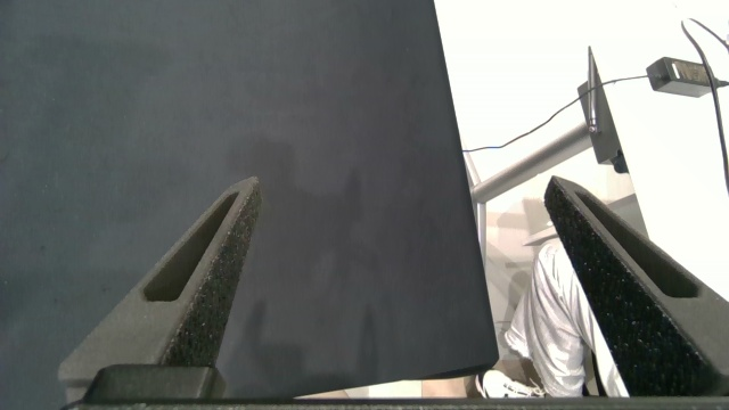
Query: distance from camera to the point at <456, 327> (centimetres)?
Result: The depth is 38.5 centimetres.
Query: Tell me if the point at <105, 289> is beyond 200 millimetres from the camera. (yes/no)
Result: Yes
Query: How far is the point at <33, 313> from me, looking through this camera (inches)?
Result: Estimated at 11.4 inches.
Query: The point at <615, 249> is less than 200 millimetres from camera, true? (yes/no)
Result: Yes
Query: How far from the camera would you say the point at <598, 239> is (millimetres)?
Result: It's about 93 millimetres away.
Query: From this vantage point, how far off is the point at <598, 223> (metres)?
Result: About 0.097 metres.
